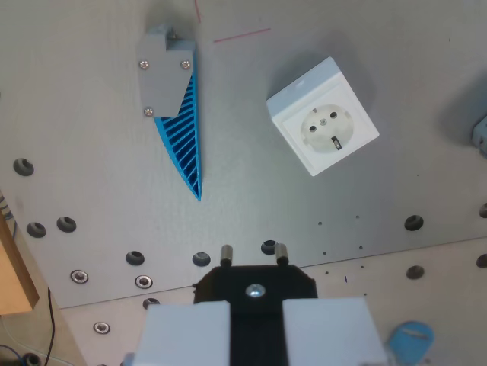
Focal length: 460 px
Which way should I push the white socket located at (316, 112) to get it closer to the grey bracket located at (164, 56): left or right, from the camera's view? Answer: left
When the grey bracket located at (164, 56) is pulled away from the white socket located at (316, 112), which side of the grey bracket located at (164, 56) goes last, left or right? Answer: right
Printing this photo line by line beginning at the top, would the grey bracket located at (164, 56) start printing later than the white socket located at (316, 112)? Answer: no
